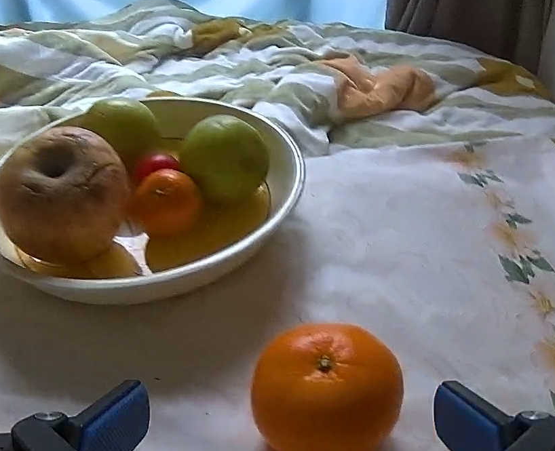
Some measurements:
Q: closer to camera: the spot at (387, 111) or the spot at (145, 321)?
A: the spot at (145, 321)
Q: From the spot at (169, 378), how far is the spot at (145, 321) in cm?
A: 3.7 cm
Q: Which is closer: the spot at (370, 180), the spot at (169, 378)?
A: the spot at (169, 378)
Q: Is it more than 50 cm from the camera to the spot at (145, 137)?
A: no
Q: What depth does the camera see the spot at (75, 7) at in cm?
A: 140.5 cm
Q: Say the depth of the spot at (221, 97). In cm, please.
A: 88.2 cm
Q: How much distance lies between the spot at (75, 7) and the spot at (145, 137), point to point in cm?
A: 138.5 cm
